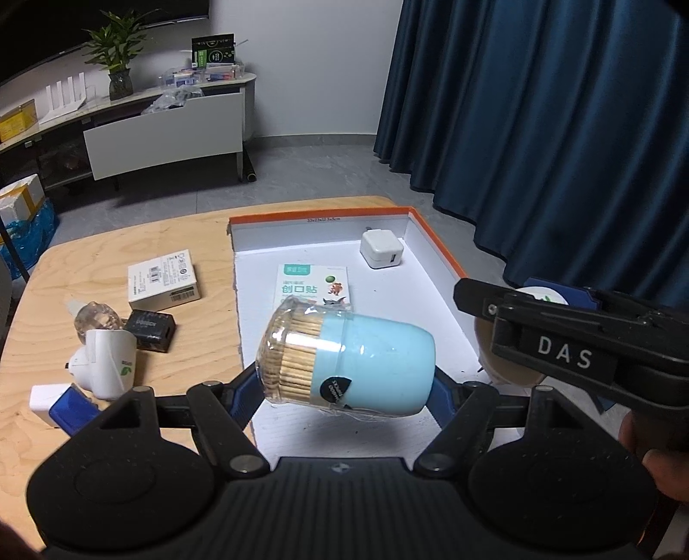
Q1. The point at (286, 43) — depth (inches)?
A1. 45.5

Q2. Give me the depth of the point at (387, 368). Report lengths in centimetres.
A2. 11.7

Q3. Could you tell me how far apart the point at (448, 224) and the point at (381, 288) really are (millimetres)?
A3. 999

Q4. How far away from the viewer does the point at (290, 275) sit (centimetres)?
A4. 30.5

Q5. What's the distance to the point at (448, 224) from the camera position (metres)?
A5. 1.234

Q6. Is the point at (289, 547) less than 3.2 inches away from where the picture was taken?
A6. yes

